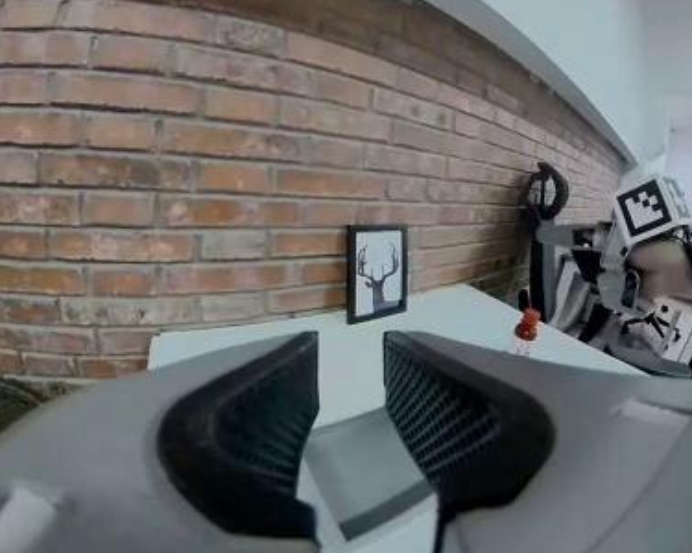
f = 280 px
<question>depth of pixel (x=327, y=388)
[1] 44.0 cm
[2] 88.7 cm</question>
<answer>1</answer>
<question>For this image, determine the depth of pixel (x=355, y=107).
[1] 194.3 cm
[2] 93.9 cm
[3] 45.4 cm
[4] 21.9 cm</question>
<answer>3</answer>
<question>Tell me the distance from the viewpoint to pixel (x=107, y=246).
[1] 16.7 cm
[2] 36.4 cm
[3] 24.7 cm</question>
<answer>2</answer>
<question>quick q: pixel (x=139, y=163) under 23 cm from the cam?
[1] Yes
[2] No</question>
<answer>2</answer>
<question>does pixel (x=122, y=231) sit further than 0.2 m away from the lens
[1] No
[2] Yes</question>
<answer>2</answer>
